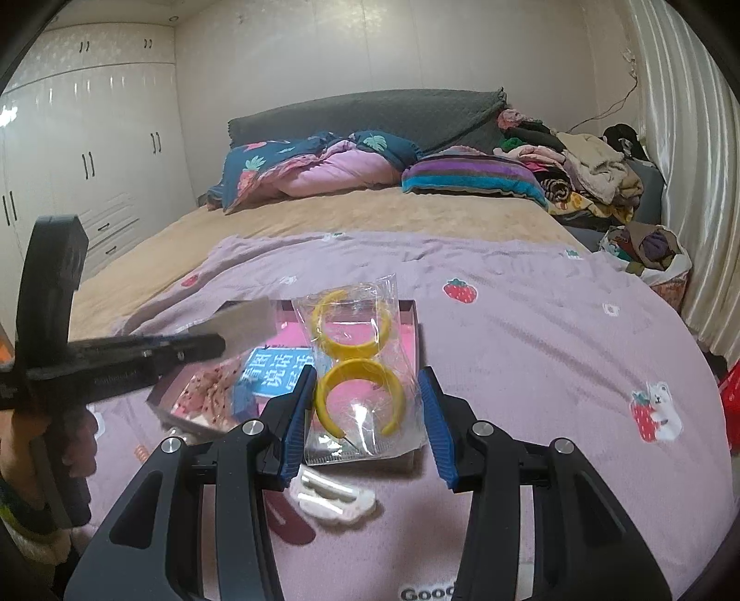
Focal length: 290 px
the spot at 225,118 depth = 1.96 metres
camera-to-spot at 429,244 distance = 0.62 metres
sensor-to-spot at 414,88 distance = 1.66 metres
